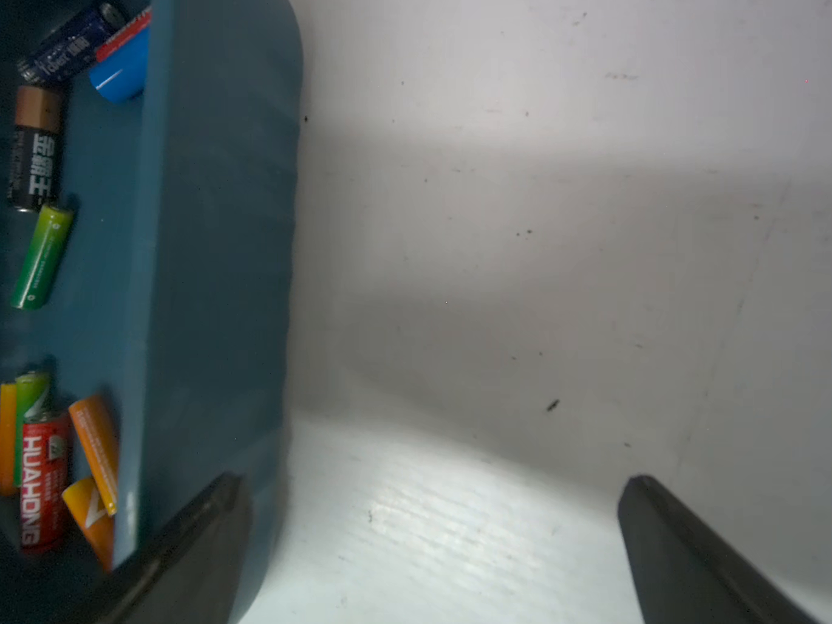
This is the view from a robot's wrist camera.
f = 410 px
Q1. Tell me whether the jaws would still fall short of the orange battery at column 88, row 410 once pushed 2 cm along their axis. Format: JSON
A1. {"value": true}

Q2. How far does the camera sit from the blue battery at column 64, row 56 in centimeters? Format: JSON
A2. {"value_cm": 16.4}

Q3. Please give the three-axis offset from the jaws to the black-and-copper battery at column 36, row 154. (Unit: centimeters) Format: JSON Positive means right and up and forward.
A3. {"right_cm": -16.0, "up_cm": 5.1, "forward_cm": 10.4}

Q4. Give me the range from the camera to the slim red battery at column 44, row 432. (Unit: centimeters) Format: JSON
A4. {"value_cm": 16.1}

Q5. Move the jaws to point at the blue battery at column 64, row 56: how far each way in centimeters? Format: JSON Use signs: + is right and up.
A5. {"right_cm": -14.6, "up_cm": 8.5}

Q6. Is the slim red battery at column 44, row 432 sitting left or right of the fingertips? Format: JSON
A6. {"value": "left"}

